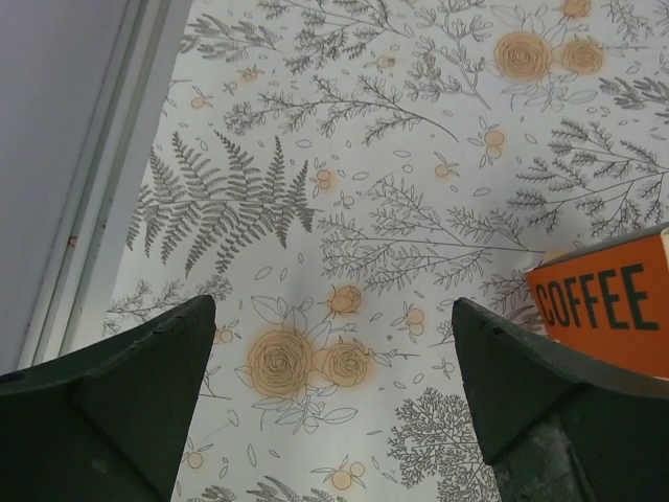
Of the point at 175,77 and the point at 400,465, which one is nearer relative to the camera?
the point at 400,465

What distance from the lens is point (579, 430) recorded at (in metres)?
0.071

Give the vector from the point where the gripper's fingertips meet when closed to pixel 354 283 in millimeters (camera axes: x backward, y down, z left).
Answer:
(-111, -1, -14)

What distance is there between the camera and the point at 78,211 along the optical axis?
11.80 inches

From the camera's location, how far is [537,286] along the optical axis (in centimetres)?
24.2

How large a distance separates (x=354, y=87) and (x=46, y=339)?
274mm

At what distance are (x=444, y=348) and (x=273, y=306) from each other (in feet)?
0.362

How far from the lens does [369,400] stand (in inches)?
9.75

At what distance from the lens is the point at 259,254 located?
0.875 feet

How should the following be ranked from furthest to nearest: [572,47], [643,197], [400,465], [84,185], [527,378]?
1. [84,185]
2. [572,47]
3. [643,197]
4. [400,465]
5. [527,378]

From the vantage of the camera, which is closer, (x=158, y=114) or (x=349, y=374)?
(x=349, y=374)

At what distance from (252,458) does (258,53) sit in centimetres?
27.3

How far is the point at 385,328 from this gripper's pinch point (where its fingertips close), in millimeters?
114

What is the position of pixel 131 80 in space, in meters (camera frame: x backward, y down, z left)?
(-0.312, -0.135, 0.158)

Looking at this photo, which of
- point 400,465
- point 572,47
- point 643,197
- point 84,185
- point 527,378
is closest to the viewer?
point 527,378

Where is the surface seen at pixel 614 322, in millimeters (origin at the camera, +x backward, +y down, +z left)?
(-176, 30, -121)

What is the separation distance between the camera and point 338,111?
0.925 ft

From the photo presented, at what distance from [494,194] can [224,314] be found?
0.631ft

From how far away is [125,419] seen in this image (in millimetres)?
88

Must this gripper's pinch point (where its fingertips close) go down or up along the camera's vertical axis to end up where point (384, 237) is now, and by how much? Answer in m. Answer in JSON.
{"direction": "up", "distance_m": 0.030}

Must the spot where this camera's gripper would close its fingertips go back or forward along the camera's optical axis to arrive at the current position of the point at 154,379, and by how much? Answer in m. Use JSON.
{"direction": "back", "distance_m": 0.048}

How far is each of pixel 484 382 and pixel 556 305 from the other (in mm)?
137

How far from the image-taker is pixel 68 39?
297 mm

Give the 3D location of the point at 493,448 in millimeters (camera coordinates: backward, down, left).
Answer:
(-109, 52, -43)

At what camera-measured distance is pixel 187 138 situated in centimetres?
28.4

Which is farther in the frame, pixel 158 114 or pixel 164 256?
pixel 158 114

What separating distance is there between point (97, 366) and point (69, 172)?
0.294m
